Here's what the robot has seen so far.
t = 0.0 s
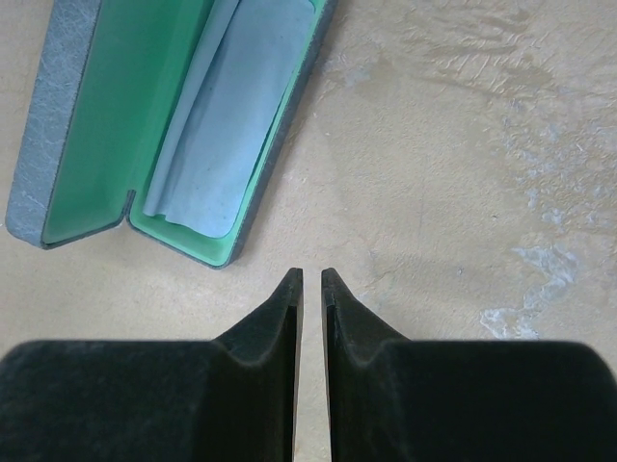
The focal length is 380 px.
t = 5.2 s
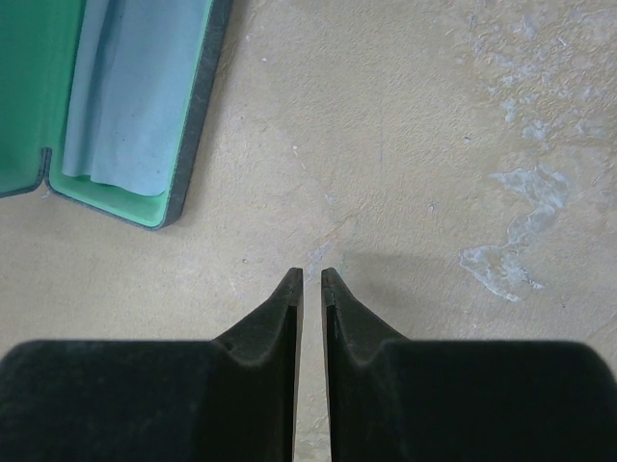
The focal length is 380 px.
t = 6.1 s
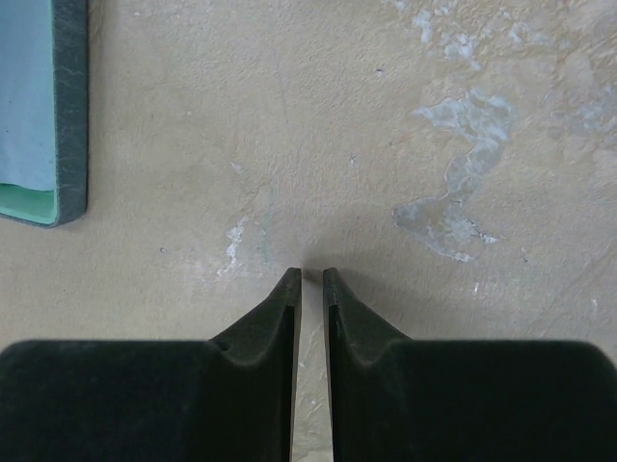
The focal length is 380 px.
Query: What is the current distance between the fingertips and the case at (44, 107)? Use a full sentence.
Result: The gap from the gripper tips to the case at (44, 107) is around 130 mm.
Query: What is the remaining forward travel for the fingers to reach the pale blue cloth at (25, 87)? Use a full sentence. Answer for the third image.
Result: Moving straight along its axis, the tool tip reaches the level of the pale blue cloth at (25, 87) after 61 mm.
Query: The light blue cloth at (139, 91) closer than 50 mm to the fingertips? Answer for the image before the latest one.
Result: Nope.
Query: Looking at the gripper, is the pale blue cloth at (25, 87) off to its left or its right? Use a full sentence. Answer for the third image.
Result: Aligning the TCP with the pale blue cloth at (25, 87) requires a shift to the left.
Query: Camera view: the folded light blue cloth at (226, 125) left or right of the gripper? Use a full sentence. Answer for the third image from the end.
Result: To reach the folded light blue cloth at (226, 125), the hand has to go left.
